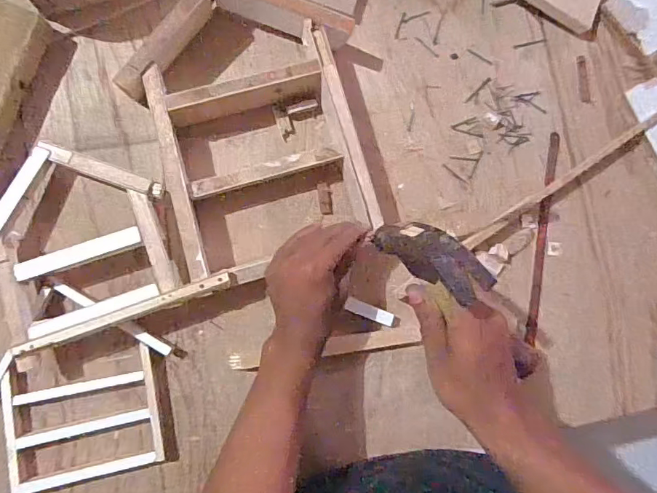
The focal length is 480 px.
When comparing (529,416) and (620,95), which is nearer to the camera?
(529,416)

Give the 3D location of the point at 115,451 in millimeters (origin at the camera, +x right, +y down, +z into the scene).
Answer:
(-236, 224, 539)

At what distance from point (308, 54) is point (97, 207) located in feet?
1.050

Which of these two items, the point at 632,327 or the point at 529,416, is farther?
the point at 632,327

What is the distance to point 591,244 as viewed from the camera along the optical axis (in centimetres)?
65.1

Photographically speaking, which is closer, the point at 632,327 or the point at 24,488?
the point at 24,488

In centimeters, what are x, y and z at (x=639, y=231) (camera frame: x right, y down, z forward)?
(41.6, -2.3, 66.0)

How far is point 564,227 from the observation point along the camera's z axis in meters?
0.642

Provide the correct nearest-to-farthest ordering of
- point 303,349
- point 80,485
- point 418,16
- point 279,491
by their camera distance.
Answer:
point 279,491 → point 303,349 → point 80,485 → point 418,16

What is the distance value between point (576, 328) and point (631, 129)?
0.274 meters

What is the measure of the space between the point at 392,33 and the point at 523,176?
0.257 metres

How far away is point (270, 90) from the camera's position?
0.569m

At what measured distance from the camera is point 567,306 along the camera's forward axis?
0.641m

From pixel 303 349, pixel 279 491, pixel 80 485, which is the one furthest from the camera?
pixel 80 485

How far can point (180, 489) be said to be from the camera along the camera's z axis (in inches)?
21.43

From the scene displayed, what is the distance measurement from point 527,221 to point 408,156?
6.93 inches

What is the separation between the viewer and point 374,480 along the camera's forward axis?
0.494 meters

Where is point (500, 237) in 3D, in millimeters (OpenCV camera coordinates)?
(218, -15, 620)

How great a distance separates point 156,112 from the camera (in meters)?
0.500

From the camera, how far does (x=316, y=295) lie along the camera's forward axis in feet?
1.583

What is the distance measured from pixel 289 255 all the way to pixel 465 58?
0.365 metres

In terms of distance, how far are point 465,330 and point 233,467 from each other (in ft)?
0.768

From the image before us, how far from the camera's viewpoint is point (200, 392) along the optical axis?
55.5 centimetres
